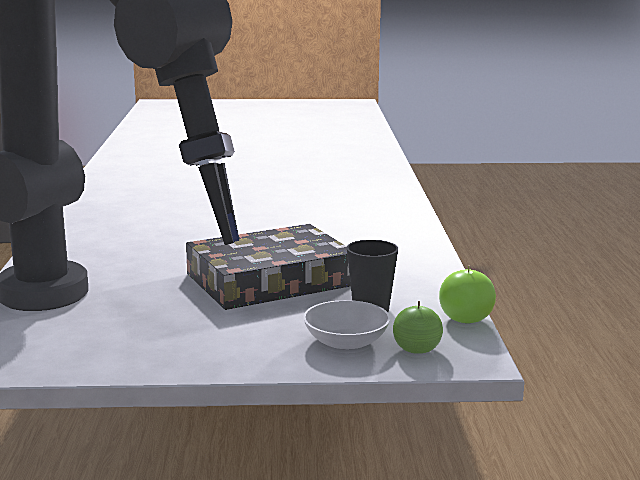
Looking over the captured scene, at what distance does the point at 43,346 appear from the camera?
123.1 centimetres

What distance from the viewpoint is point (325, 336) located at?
1.195 m

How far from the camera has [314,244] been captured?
145.9 centimetres

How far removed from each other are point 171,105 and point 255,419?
0.996 meters

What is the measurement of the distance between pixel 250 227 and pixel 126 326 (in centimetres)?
46.8

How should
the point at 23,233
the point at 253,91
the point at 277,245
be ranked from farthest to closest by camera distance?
the point at 253,91
the point at 277,245
the point at 23,233

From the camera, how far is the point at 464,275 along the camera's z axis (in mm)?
1286

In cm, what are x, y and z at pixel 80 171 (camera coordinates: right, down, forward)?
(-34.9, -10.0, 135.6)

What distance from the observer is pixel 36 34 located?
48.69 inches

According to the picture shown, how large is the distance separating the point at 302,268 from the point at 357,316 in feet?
0.470

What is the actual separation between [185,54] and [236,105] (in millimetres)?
1746

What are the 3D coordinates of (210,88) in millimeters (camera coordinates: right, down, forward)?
(-347, -480, 2950)

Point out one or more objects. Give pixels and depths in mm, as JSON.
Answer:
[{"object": "bowl", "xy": [346, 323], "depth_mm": 1283}]

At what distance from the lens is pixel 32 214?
131.1cm

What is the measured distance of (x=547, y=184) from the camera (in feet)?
17.798

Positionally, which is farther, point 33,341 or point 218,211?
point 33,341

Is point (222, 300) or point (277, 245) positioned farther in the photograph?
point (277, 245)

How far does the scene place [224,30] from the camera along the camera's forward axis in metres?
1.176
